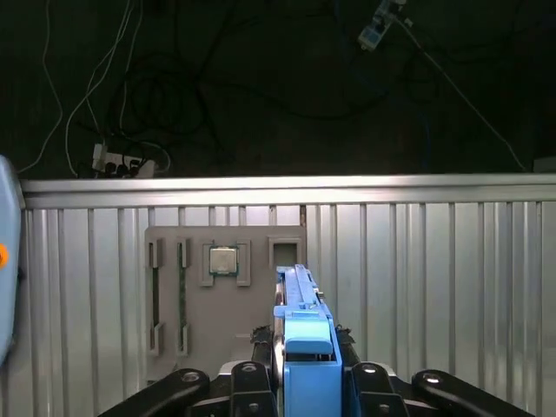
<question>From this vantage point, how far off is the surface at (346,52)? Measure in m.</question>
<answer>1.245 m</answer>
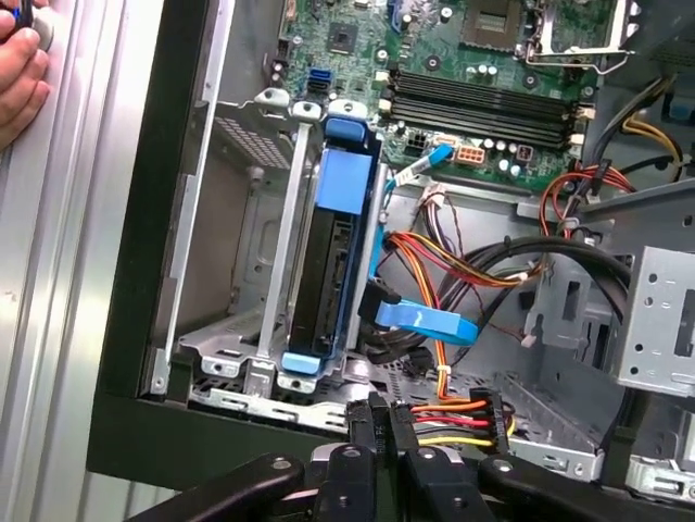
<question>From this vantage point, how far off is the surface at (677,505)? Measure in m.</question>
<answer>0.175 m</answer>
